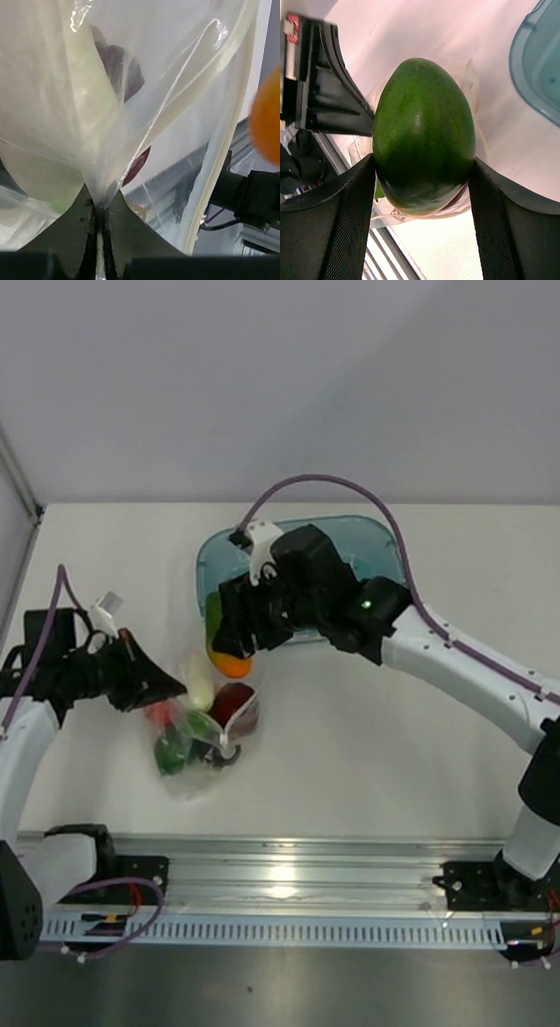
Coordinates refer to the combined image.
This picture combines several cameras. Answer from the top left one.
camera-to-spot at (1,272) distance:
3.2 cm
the spot at (277,191) distance from lens:
60.4 cm
the spot at (248,162) camera range:
86.1 cm
farther target (the spot at (269,232), the spot at (148,261)):
The spot at (269,232)
the spot at (105,200) depth value:
11.5 cm
measured depth of the spot at (239,200):
64.0 cm
Euclidean distance the spot at (148,261) to the spot at (239,200):
63.4 cm
